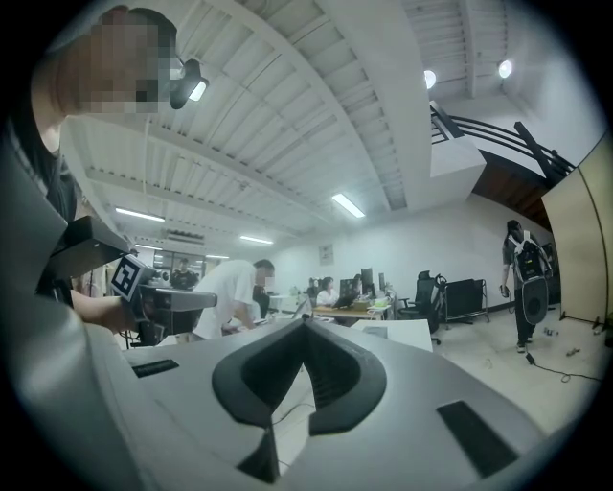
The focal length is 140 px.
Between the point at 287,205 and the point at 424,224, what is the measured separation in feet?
11.861

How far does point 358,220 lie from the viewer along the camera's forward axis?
13.715ft

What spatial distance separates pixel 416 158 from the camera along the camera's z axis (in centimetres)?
166.9

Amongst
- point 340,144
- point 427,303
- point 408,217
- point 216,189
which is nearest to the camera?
point 340,144

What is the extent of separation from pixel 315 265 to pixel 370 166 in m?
3.309

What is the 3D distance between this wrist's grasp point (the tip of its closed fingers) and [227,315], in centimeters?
126.1

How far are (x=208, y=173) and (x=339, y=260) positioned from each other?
3.911 metres

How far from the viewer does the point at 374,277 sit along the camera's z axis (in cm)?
358.1

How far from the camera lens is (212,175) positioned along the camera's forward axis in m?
2.321

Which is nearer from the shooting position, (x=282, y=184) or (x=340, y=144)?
(x=340, y=144)

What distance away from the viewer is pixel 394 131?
4.741 ft

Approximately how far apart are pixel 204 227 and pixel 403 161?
232.15 inches

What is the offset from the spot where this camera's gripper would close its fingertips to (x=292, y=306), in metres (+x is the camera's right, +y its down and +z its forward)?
(-0.395, 2.112, 4.698)

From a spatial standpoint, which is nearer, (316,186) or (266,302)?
(266,302)

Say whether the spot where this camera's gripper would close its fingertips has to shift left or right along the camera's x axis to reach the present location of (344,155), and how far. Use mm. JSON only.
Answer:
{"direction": "right", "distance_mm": 671}

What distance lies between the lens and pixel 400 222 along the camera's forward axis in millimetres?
3470

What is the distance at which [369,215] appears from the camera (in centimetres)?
402.9

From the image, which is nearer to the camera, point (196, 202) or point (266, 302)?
point (266, 302)

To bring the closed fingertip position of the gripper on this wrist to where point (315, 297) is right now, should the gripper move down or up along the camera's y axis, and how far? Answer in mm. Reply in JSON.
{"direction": "down", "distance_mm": 1017}

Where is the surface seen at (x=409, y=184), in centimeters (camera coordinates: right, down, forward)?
(212.9, -120.7, 242.6)

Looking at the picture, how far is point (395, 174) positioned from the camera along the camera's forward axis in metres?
2.499

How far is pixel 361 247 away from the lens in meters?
3.943

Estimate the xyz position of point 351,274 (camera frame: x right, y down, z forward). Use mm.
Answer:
(1356, 864, 3940)

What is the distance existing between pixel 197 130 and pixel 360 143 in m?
2.250

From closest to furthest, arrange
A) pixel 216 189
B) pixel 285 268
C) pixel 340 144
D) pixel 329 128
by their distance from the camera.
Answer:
pixel 329 128
pixel 340 144
pixel 216 189
pixel 285 268

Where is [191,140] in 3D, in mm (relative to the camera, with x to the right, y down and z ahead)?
(-1623, -1491, 1490)

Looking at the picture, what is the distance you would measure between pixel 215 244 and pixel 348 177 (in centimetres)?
534.8
